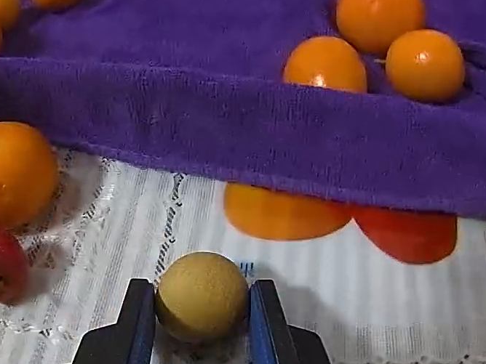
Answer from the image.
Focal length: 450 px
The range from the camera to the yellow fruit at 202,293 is 11.1 cm.
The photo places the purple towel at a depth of 14.2 cm.
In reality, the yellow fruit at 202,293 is 2.4 cm wide.
